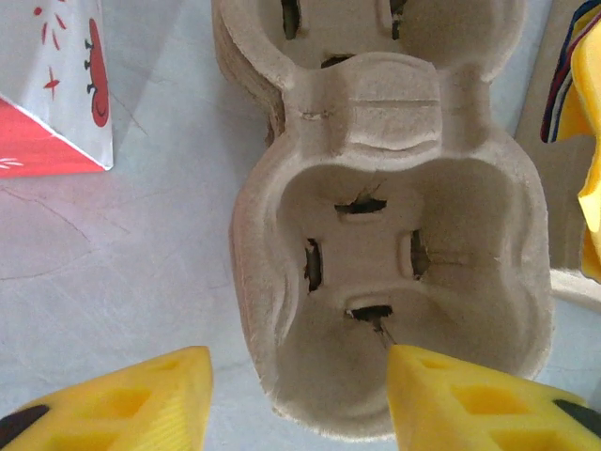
### How far and in which direction is the brown pulp cup carrier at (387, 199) from the gripper's fingertips? Give it as x, y, z in metres using camera axes x right, y down, z forward.
(0.039, -0.047, 0.067)

